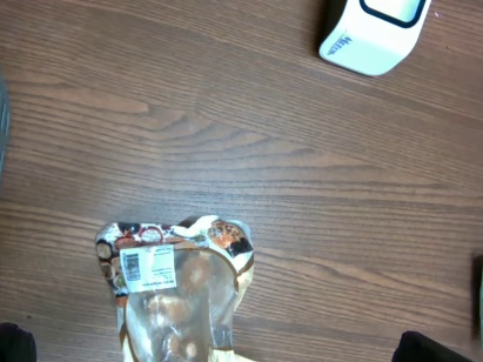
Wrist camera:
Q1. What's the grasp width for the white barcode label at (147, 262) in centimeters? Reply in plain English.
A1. The width of the white barcode label at (147, 262) is 4.7 cm.

